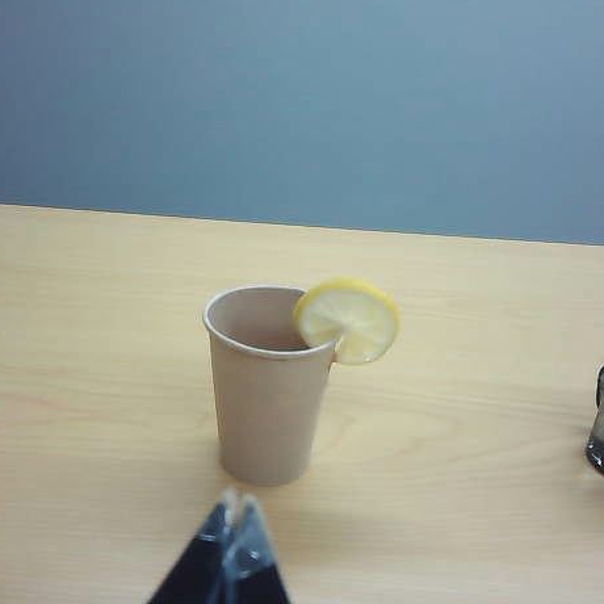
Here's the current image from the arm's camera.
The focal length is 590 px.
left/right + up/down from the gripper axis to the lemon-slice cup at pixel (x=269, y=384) 0.2 centimeters to the left, 10.3 centimeters down.
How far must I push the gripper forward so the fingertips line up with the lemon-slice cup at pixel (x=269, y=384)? 16.9 centimeters.
